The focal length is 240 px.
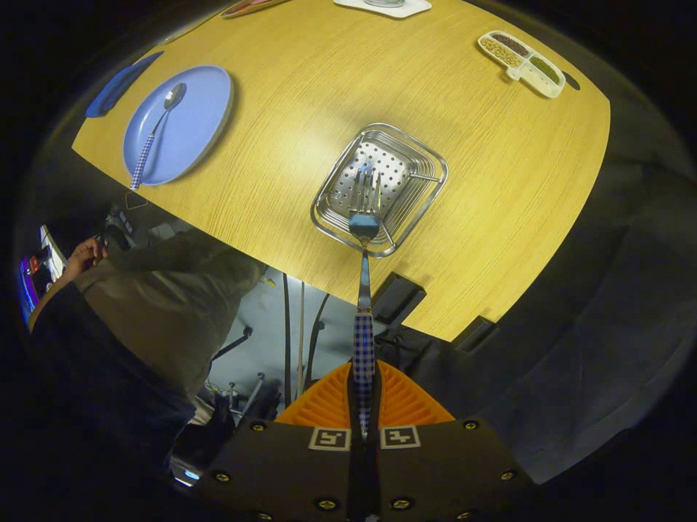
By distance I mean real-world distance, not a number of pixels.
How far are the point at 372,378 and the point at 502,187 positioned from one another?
299 millimetres

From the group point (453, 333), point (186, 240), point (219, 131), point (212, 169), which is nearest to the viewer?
point (219, 131)

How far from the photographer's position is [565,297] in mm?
330

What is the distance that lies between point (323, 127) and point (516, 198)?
0.270m

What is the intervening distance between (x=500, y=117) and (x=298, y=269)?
1.179 ft

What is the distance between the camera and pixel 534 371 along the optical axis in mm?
383

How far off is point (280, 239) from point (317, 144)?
13.7 cm

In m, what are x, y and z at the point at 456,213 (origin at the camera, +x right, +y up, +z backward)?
(0.133, 0.070, -0.271)

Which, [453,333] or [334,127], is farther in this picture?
[453,333]

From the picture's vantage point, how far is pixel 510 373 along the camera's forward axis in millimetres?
432

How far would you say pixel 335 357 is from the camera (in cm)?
125.2

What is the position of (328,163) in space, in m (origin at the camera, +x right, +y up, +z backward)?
(-0.024, 0.125, -0.245)

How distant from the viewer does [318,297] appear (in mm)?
1100

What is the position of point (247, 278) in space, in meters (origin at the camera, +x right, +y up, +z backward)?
(-0.261, -0.048, -0.572)

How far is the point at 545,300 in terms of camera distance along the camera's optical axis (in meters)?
0.354

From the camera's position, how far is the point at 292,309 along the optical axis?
1059 millimetres

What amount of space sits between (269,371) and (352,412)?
139.4 centimetres

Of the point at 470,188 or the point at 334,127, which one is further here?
the point at 470,188

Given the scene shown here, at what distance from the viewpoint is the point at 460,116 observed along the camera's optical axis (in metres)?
0.212

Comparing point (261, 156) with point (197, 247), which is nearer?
point (261, 156)

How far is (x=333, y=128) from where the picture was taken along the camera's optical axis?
0.226 m

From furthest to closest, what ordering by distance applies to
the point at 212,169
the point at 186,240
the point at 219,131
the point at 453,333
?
the point at 186,240
the point at 453,333
the point at 212,169
the point at 219,131

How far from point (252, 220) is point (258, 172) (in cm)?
6.9
